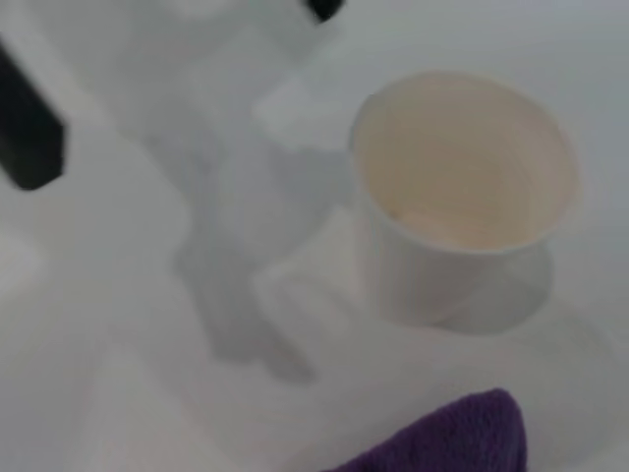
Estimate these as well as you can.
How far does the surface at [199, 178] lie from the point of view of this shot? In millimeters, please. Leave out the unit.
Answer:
286
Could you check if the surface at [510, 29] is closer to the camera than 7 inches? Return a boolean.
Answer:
false
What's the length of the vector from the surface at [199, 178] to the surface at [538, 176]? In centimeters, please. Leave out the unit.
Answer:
15.4
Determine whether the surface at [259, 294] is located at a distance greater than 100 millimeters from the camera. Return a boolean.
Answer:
true
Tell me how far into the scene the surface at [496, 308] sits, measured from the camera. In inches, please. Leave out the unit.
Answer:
10.3
